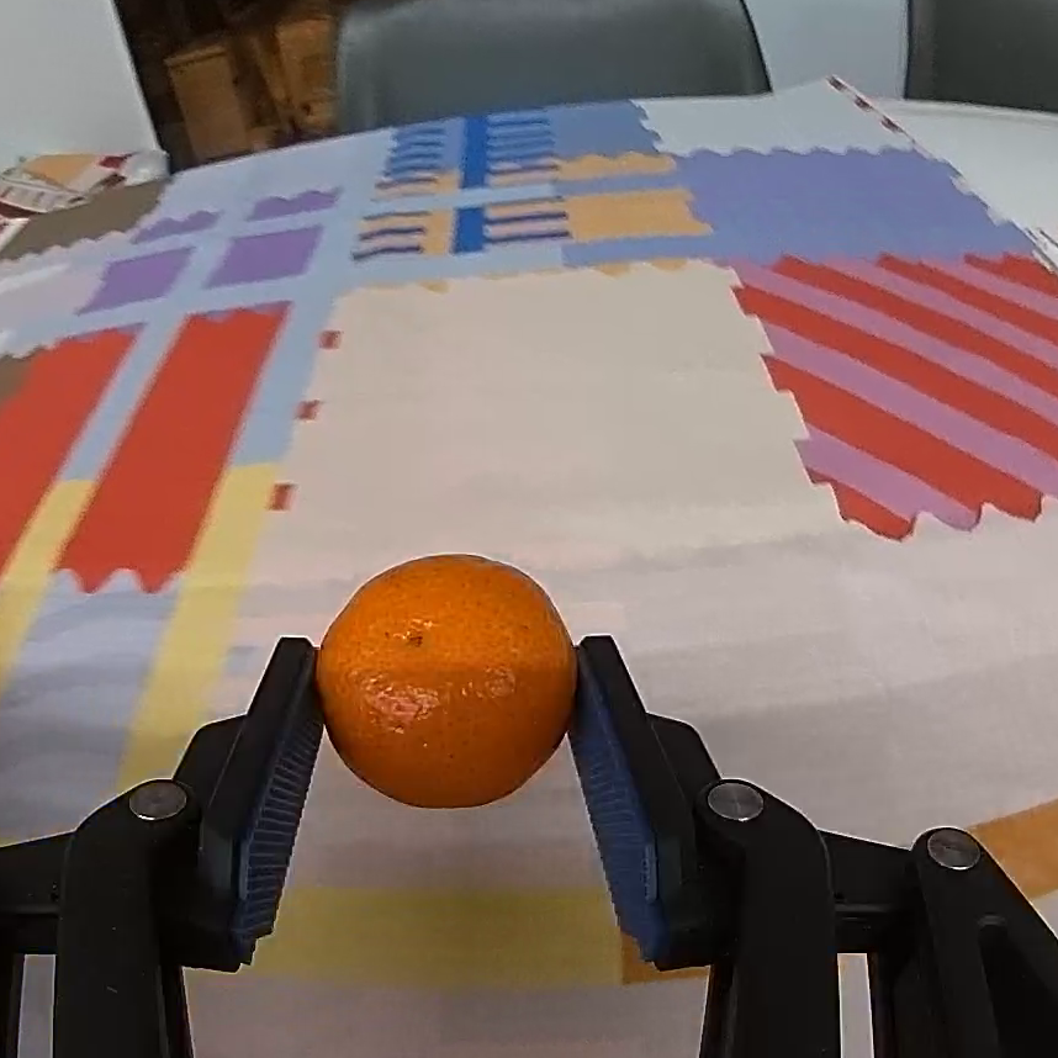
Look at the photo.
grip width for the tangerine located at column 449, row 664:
1.5 inches.
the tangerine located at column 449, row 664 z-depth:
3.9 inches.
